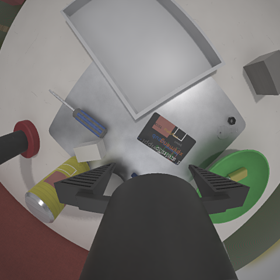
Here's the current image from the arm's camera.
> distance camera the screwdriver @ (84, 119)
20.6 centimeters
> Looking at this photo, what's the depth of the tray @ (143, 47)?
18.1 centimeters
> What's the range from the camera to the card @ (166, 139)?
22.0 centimeters
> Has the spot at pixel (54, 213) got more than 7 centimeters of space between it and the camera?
yes
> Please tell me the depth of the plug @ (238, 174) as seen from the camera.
20.3 centimeters
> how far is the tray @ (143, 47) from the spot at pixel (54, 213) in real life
26.6 centimeters
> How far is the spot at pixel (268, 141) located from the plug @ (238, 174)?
11.0 centimeters
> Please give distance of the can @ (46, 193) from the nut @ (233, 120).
30.3 centimeters
